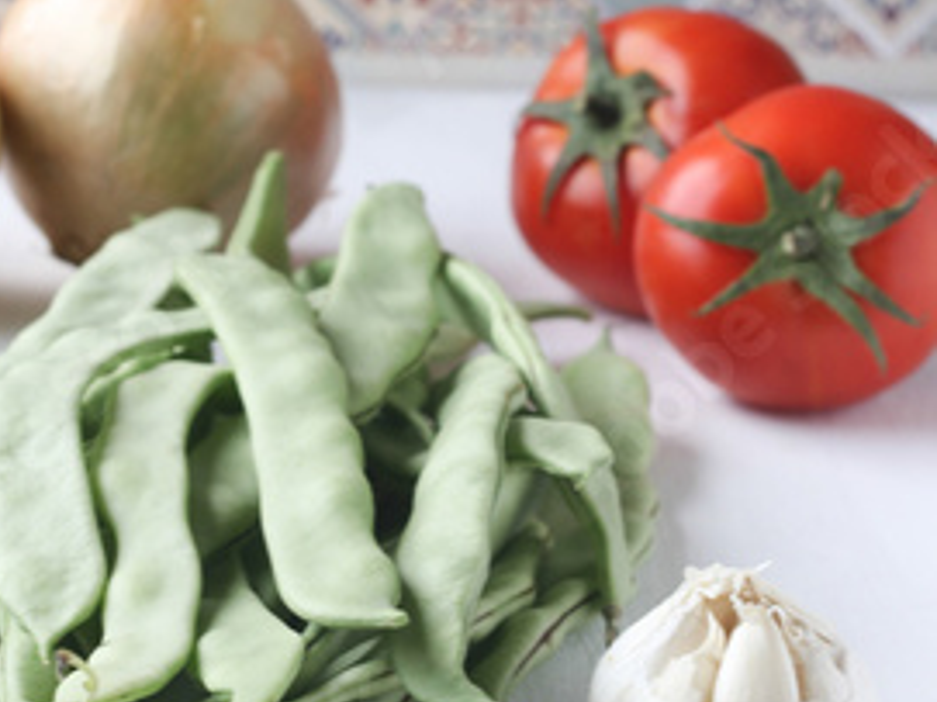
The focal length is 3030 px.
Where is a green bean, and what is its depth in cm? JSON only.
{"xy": [143, 544], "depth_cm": 55.9}
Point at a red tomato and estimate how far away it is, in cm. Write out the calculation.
Location: (624, 133)
Opposite edges: (537, 254), (713, 15)
Apparent span = √((713 − 537)² + (254 − 15)²) = 297 px
Actual span ≈ 7.3 cm
Distance from the camera = focal length × actual span ÷ apparent span = 3030 × 7.3 ÷ 297 = 74.5 cm
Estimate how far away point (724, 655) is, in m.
0.54
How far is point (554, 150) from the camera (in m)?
0.76
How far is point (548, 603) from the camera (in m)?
0.57
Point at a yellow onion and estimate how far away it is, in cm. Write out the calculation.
Location: (157, 88)
Opposite edges: (1, 102), (333, 70)
Apparent span = √((333 − 1)² + (102 − 70)²) = 334 px
Actual span ≈ 8.3 cm
Distance from the camera = focal length × actual span ÷ apparent span = 3030 × 8.3 ÷ 334 = 75.3 cm
